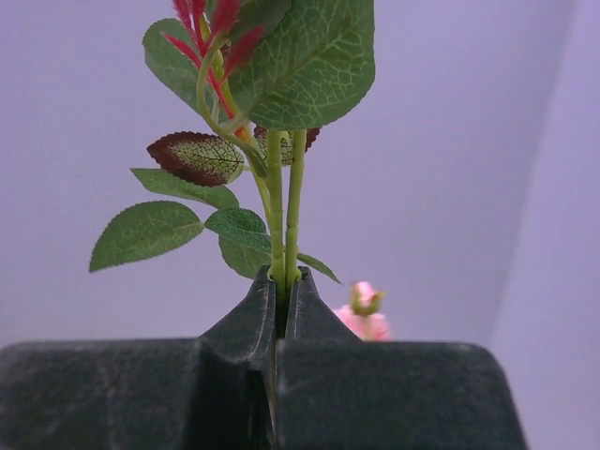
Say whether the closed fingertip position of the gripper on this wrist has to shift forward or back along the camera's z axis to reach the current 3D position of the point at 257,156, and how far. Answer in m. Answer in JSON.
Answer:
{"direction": "back", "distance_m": 0.036}

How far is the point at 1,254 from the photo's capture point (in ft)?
1.79

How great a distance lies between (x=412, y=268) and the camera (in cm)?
62.6

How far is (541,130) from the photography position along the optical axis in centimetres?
55.4

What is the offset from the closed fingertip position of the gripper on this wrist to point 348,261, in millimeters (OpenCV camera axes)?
(82, 37, 460)

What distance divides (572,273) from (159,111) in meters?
0.62

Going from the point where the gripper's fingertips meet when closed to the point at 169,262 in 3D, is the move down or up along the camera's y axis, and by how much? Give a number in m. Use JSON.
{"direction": "down", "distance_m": 0.036}

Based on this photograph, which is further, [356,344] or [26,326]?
[26,326]

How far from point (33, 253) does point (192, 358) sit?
65.1cm

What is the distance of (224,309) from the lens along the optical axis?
62.2 centimetres

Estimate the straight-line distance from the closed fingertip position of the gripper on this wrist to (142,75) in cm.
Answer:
44.3

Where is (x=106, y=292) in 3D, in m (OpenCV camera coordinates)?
(-0.316, 0.106, 0.589)

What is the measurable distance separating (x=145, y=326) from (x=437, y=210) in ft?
1.71

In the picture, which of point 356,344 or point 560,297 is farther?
point 560,297

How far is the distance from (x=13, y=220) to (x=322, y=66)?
0.61 m

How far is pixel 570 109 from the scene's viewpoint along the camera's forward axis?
1.666 feet

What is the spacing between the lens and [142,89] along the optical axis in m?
0.48

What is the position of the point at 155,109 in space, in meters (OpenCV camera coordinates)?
(-0.199, -0.159, 0.494)

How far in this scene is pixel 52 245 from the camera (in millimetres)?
550

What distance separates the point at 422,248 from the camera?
0.61 meters

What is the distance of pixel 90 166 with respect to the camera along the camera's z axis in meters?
0.51

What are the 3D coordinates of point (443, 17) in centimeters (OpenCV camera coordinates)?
(18.9, -28.0, 48.7)

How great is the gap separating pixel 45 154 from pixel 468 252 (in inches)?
26.10

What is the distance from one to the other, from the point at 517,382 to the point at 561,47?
536mm

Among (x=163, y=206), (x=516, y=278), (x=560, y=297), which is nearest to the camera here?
(x=163, y=206)

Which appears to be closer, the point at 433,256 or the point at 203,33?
the point at 203,33

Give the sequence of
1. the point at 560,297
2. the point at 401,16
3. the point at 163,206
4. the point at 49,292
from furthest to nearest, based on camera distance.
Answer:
the point at 49,292 → the point at 560,297 → the point at 401,16 → the point at 163,206
